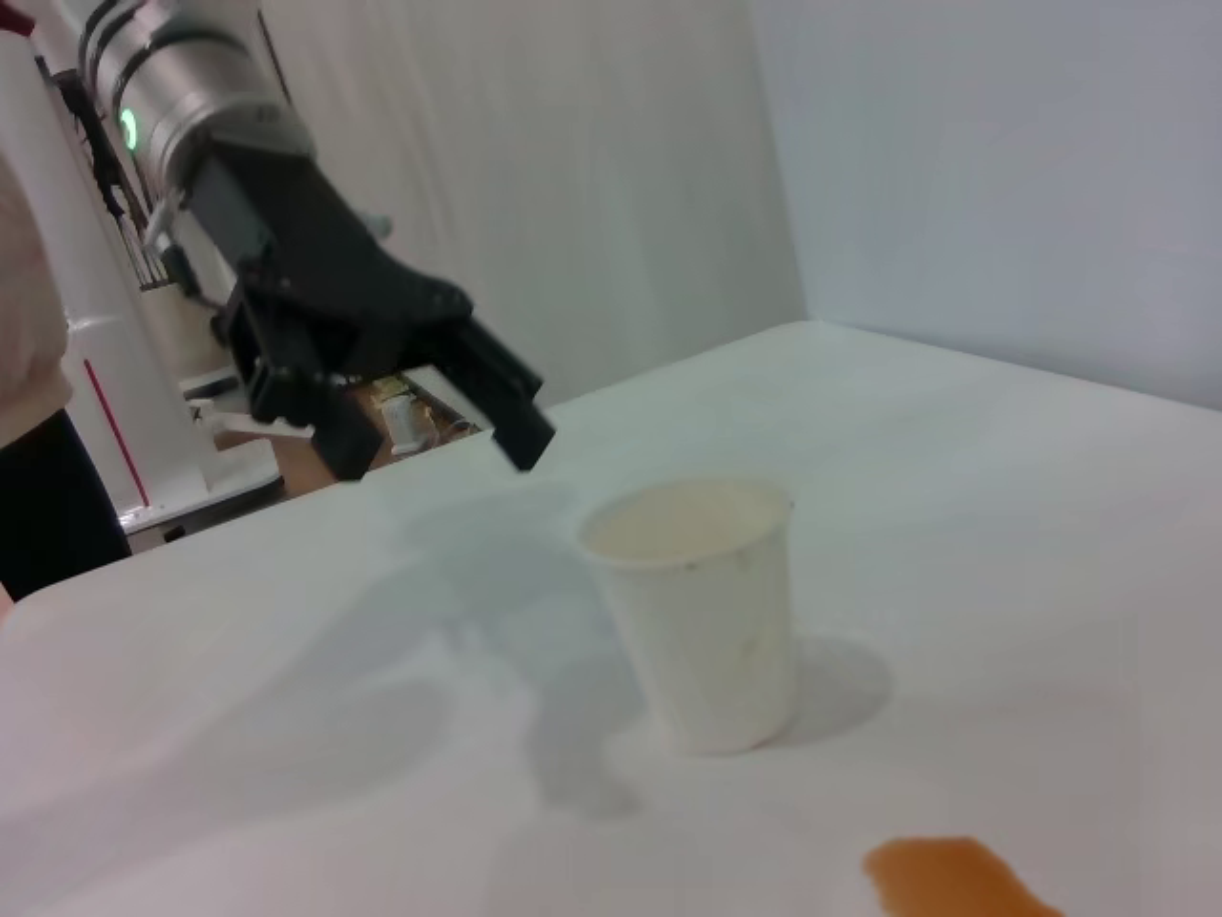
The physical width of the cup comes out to 6.2 centimeters.
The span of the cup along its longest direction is 9.8 centimeters.
